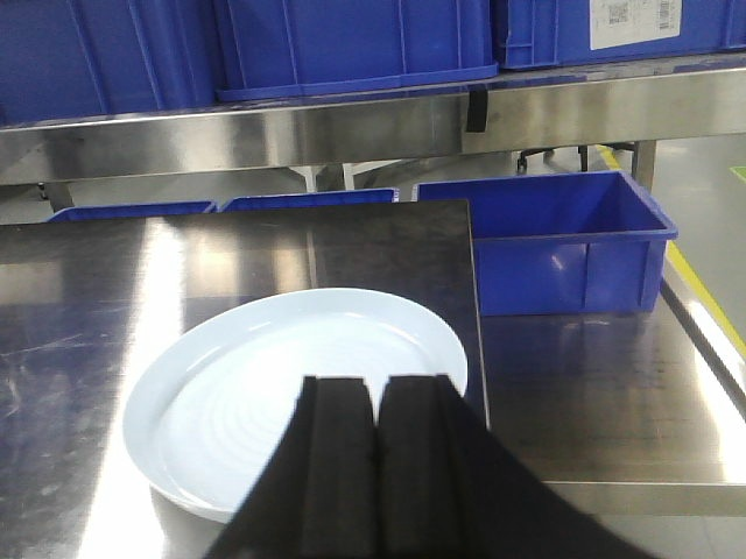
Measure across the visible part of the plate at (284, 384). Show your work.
Real size ≈ 18.0 cm
Endpoints: (136, 464), (424, 309)
Size in pixels = sqrt((424 - 136)^2 + (464 - 309)^2) = 327 px
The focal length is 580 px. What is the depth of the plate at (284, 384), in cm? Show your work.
Depth = focal length * real size / size in pixels = 580 * 18.0 / 327 = 31.9 cm
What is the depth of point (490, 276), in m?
1.13
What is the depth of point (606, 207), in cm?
130.3
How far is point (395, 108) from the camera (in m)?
0.57
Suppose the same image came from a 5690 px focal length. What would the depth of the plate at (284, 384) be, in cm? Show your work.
Depth = focal length * real size / size in pixels = 5690 * 18.0 / 327 = 313.2 cm
